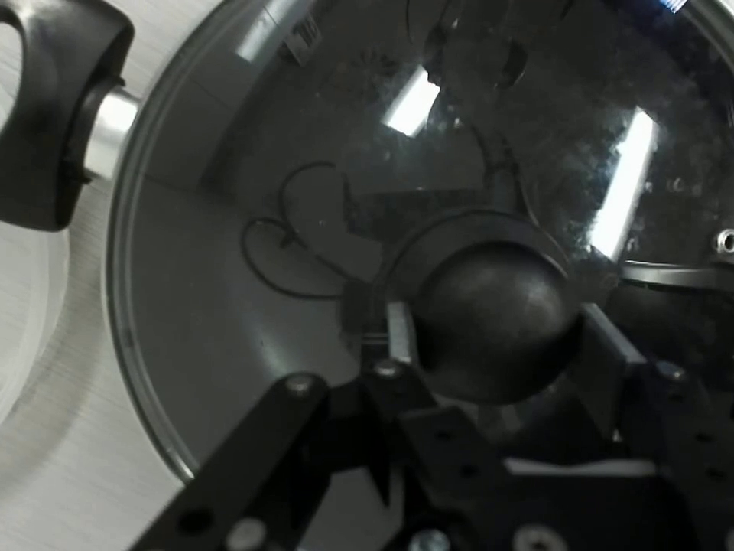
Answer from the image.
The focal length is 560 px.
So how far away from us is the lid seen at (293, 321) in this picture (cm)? 21.0 cm
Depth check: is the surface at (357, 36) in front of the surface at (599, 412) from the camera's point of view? no
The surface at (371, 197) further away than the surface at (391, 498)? yes
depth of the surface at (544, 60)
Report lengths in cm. 19.2 cm
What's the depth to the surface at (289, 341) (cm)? 21.1 cm
